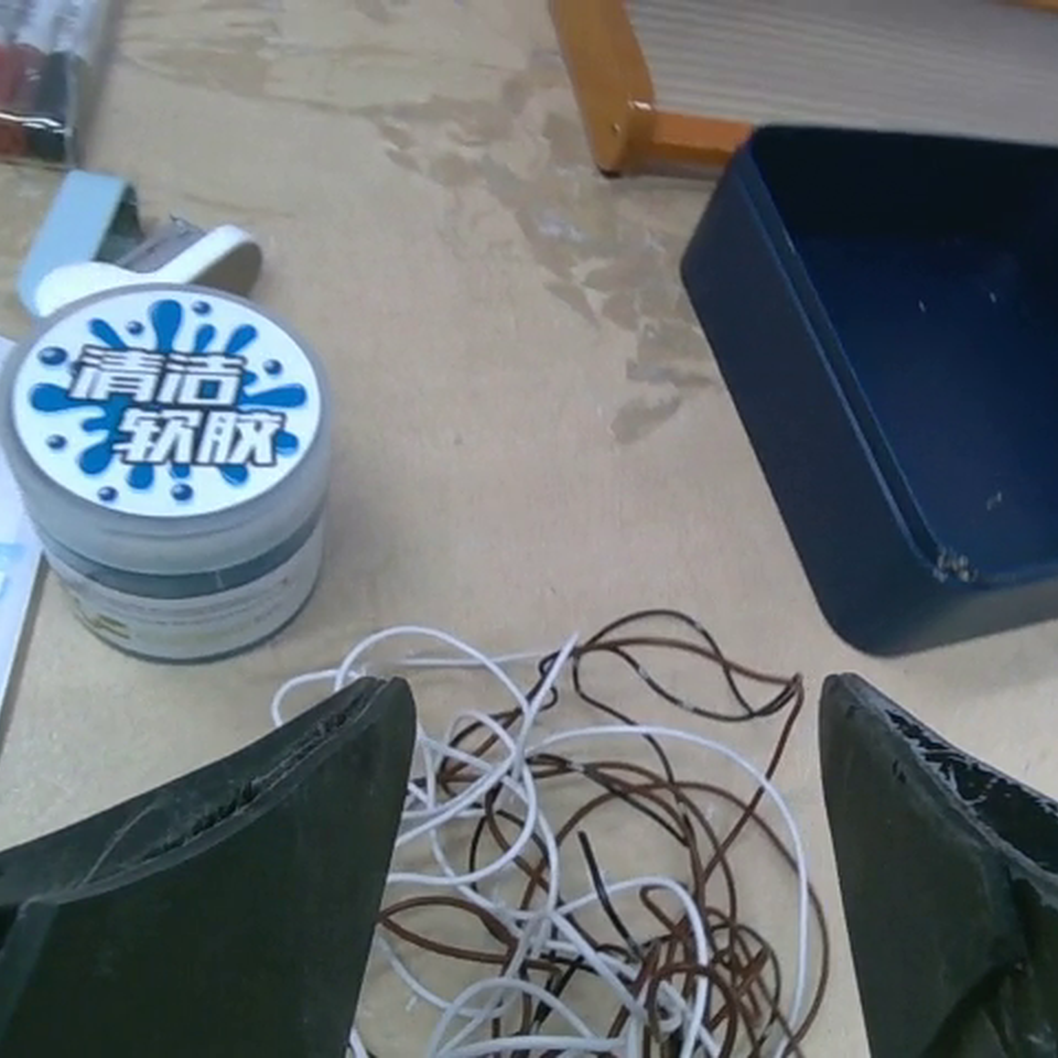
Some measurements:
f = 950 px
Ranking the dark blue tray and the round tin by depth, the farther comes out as the dark blue tray.
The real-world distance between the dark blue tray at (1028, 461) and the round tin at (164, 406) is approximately 31.2cm.
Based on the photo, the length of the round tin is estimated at 8.8cm.
